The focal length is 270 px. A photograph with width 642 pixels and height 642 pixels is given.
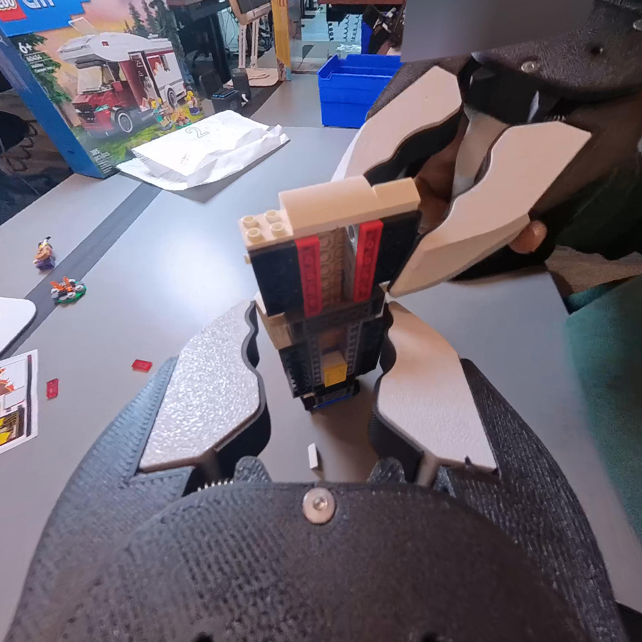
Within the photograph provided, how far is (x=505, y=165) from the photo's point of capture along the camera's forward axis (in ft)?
0.343

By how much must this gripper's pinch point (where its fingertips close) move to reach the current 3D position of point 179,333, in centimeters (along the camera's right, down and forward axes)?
(-14.8, 2.2, 13.8)

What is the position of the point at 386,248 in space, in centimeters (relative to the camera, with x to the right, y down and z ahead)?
(2.4, -2.7, 10.1)

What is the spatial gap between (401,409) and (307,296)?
0.057m

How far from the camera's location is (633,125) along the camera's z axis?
9.9 cm

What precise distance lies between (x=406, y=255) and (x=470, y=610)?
96mm

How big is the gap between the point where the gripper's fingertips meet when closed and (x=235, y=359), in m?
0.066

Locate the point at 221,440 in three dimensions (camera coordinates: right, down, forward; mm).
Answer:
(-24, 29, 65)

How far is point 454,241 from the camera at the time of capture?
0.101m

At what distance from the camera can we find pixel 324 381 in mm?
174

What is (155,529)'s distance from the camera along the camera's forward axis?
0.152 ft

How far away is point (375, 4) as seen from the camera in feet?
6.482

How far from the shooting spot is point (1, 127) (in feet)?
4.640

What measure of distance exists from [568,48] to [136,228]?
1.518 feet

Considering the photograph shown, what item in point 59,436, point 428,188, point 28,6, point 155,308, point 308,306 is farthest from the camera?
point 28,6

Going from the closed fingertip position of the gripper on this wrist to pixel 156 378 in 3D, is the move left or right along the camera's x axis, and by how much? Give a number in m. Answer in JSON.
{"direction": "left", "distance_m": 0.049}

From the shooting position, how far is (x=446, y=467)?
0.061 m

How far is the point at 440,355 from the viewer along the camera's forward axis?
0.302 feet

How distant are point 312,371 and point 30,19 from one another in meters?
0.585

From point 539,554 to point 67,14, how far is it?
682 mm

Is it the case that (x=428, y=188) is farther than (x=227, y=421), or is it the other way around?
(x=428, y=188)

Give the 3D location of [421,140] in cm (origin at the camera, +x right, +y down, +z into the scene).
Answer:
(4.5, -8.0, 12.0)

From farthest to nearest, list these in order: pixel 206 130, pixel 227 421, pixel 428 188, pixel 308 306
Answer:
pixel 206 130, pixel 428 188, pixel 308 306, pixel 227 421

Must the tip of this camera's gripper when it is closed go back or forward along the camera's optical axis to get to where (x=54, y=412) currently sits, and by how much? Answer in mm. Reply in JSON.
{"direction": "forward", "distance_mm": 91}

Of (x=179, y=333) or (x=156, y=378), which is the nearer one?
(x=156, y=378)

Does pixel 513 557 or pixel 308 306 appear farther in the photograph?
pixel 308 306

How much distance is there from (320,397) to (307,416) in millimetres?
39
